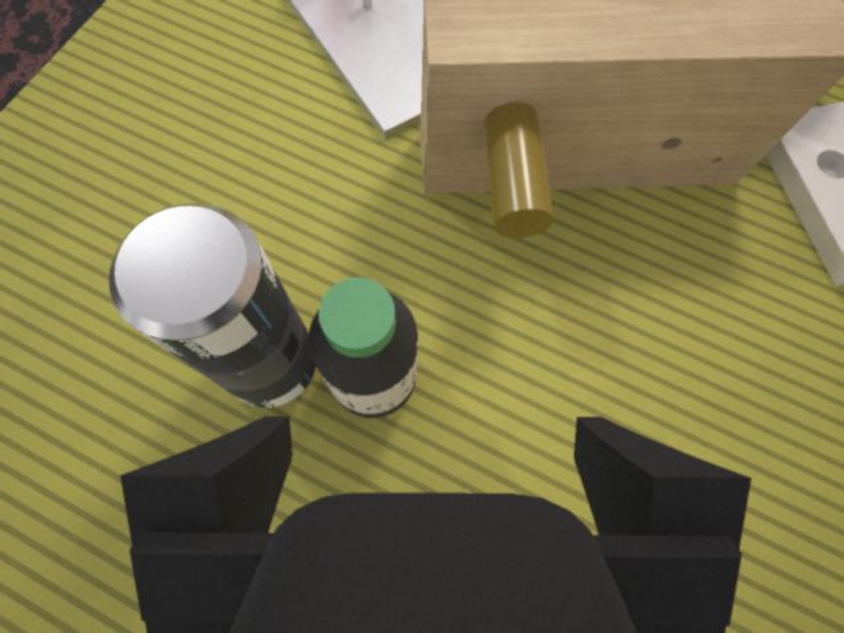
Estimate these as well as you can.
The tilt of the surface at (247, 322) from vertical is 0 deg.
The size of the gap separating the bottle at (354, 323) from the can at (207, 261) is 0.3 inches.
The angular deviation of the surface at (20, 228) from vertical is 90 deg.
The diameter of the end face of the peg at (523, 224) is 1.2 inches.
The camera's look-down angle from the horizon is 70 deg.
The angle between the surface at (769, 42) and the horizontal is 0 deg.
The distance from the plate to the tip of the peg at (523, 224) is 2.4 inches.
